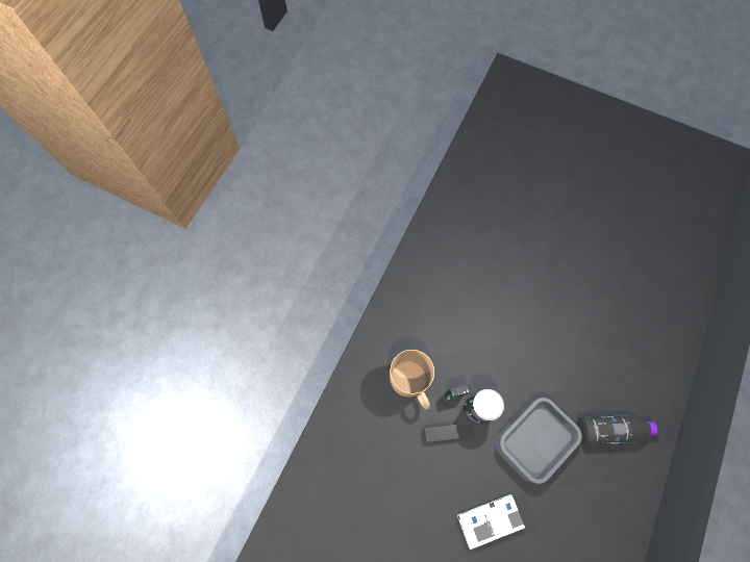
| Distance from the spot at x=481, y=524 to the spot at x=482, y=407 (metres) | 0.258 |
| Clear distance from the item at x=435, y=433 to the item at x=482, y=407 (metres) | 0.029 |
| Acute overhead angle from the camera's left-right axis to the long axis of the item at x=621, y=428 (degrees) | 2 |
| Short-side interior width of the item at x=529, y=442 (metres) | 0.114 |
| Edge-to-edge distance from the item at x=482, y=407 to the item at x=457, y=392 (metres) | 0.011 |
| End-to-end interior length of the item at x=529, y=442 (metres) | 0.149 |
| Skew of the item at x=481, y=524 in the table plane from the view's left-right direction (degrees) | 19 |
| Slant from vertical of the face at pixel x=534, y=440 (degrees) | 90 |
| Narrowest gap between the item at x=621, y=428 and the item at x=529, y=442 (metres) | 0.011 |
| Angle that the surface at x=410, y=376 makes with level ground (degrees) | 0 |
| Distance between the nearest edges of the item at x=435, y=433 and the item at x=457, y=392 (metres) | 0.055 |
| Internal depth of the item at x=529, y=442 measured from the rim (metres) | 0.040 |
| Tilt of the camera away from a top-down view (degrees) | 20 |
